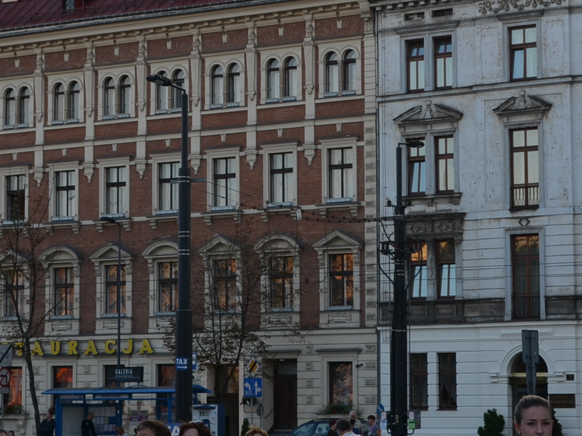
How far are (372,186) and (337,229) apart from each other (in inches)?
74.5

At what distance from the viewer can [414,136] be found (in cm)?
5602

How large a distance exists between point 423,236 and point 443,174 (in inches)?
87.0

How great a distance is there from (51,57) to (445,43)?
16015mm

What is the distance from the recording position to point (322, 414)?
184 feet

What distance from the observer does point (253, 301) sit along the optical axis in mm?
57081

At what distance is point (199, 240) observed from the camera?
59523 mm

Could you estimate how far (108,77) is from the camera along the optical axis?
2432 inches

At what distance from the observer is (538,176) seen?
177 feet

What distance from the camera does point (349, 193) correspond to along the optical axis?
57.0m

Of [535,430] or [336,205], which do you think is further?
[336,205]

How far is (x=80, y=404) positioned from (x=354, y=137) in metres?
14.6

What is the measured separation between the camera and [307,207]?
2259 inches

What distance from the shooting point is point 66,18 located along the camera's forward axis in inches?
2479

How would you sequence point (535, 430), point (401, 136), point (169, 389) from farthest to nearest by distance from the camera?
point (401, 136), point (169, 389), point (535, 430)

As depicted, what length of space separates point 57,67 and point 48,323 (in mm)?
9733

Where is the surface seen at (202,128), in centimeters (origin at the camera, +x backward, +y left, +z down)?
(-5981, 321, -325)

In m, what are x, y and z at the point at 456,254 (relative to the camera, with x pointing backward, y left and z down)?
(-55.05, -5.51, 1.20)

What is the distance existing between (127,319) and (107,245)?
2866 mm

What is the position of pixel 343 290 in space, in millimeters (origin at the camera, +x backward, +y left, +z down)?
(-56758, -1812, 2486)

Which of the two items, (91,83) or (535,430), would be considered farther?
(91,83)

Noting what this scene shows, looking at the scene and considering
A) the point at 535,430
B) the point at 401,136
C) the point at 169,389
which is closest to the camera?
the point at 535,430
